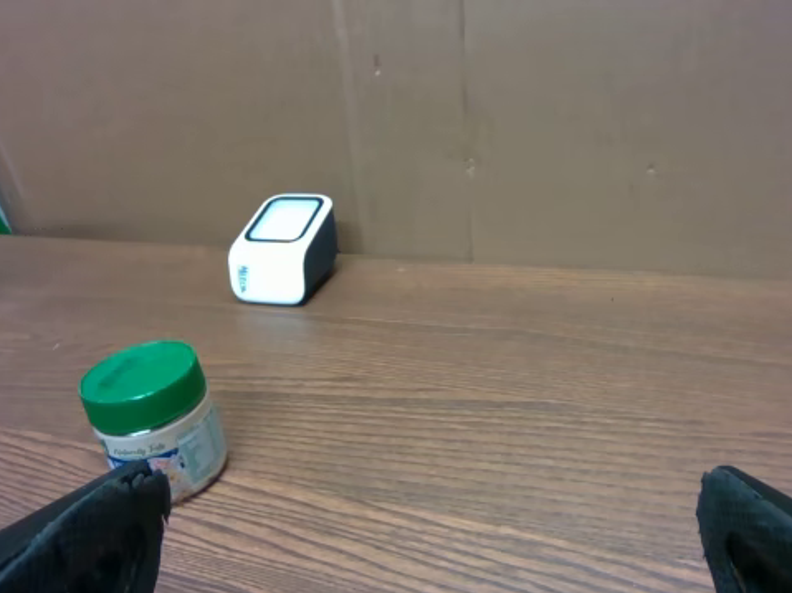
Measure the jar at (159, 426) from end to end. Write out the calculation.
True size ≈ 10.0 cm
Edge pixels: (126, 348), (188, 494)
Apparent size = √((188 − 126)² + (494 − 348)²) = 159 px
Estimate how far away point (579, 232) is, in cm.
60.3
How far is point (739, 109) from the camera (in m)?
0.50
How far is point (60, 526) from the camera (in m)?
0.07
